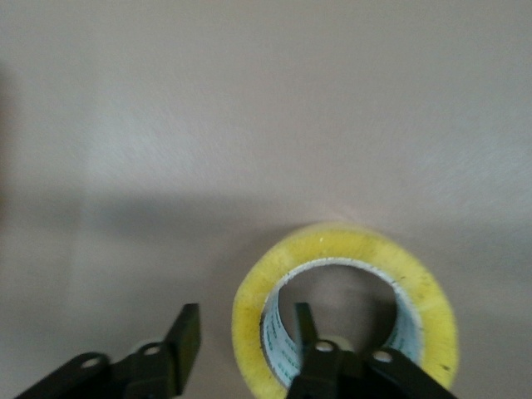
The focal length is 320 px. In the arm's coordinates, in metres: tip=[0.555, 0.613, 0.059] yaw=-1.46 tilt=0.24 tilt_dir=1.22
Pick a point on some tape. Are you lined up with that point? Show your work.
Tape: pixel (249, 320)
Where the gripper would land: (251, 311)
Gap right in the picture ≈ -0.001 m
Gap up in the picture ≈ -0.005 m
Picture right, in the arm's axes = (cos(yaw), sin(yaw)) = (cos(-1.46), sin(-1.46)) = (0.111, -0.994)
Picture up, in the arm's axes = (-sin(yaw), cos(yaw)) = (0.994, 0.111)
Move = gap right · picture right + gap up · picture up = -0.001 · (0.111, -0.994) + (-0.005) · (0.994, 0.111) = (-0.005, 0.000) m
Goal = tip + move = (0.555, 0.613) + (-0.005, 0.000) = (0.550, 0.613) m
Distance to move = √((-0.005)² + 0.000²) = 0.005 m
Lined up (within 0.02 m)? 0.005 < 0.02, so yes
